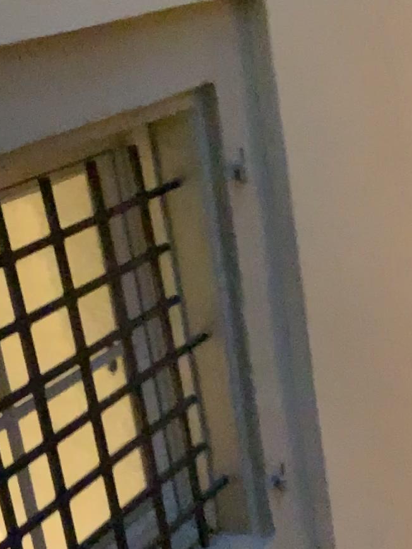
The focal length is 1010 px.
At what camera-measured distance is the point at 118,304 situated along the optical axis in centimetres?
198

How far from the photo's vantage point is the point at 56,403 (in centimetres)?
210

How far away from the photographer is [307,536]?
2332 mm

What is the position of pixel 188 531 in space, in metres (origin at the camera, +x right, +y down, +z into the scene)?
(-0.03, 0.54, 2.16)

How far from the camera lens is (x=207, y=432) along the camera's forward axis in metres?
2.13

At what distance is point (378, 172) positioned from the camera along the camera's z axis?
244 cm

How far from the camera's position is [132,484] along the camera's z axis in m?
2.16

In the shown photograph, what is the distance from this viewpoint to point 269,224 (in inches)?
82.6

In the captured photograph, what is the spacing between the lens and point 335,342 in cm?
233

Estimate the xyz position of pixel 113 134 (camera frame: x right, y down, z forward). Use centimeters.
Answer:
(-17, -26, 187)

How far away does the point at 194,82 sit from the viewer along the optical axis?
186 cm
